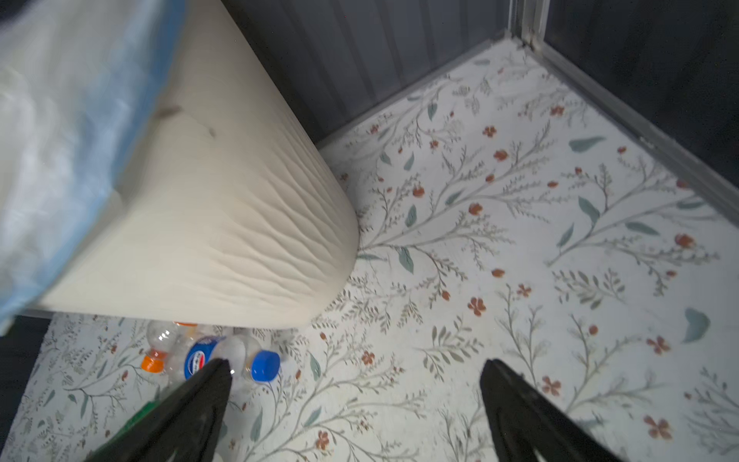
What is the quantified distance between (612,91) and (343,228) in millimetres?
386

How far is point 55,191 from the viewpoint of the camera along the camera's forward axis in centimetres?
10.1

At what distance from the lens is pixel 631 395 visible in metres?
0.20

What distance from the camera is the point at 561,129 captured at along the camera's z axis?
30.1 centimetres

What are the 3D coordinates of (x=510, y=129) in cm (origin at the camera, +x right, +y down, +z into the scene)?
(19.5, -11.4, 32.8)

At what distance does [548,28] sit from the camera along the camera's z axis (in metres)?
0.40

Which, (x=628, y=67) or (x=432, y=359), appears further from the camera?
(x=628, y=67)

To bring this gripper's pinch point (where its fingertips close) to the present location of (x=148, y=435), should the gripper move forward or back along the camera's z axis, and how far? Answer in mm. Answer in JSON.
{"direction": "back", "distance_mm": 35}

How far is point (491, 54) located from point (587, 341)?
14.77 inches

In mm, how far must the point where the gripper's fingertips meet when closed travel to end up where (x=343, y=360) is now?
225

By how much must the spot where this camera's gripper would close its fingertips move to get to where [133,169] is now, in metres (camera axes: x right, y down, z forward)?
(-0.102, -0.075, 0.025)

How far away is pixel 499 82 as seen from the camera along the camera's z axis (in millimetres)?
363

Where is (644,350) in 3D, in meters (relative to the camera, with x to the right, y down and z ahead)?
(0.227, 0.092, 0.204)

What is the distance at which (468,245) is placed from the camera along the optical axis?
292 mm

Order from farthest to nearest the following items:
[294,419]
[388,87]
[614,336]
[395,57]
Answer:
1. [388,87]
2. [395,57]
3. [294,419]
4. [614,336]

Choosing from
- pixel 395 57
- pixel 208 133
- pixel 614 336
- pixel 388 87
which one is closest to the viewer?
pixel 208 133

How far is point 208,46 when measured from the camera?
0.14 m

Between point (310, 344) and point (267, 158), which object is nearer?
point (267, 158)

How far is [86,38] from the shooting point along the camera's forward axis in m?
0.10

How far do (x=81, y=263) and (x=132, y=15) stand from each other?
0.11m

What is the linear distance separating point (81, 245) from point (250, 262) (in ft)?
0.31

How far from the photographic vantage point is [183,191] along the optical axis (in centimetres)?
14.2

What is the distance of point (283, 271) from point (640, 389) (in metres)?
0.29

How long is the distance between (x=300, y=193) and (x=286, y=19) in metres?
0.27

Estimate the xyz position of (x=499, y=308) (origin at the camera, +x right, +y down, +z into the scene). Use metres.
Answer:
(0.141, 0.077, 0.255)

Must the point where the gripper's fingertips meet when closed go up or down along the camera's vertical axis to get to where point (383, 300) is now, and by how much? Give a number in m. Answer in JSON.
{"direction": "down", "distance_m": 0.033}
